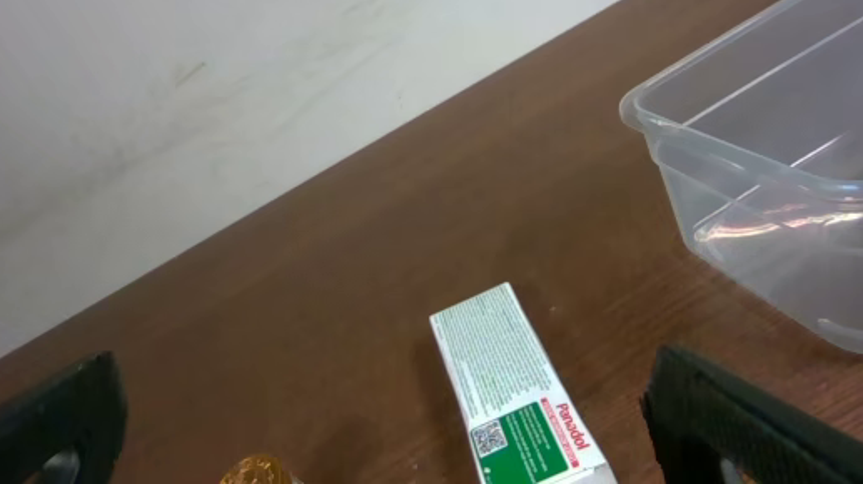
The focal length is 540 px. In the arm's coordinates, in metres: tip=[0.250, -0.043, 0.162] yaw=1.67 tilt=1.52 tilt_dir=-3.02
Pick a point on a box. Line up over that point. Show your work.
Box: at (531, 439)
Where the gripper would land: below the image
Gap right in the image: about -0.002 m
Gap up in the image: about 0.082 m
Image right, in the arm's axes = (cos(yaw), sin(yaw)) = (cos(1.67), sin(1.67)) = (-0.099, 0.995)
Image up, in the arm's axes = (-sin(yaw), cos(yaw)) = (-0.995, -0.099)
Move = gap right * image right + gap up * image up = -0.002 * (-0.099, 0.995) + 0.082 * (-0.995, -0.099) = (-0.081, -0.010) m
Target = tip + move = (0.250, -0.043) + (-0.081, -0.010) = (0.169, -0.053) m
Distance to move = sqrt((-0.081)^2 + (-0.010)^2) = 0.082 m
Lined up before moving (within 0.02 m)? 0.082 >= 0.02, so no
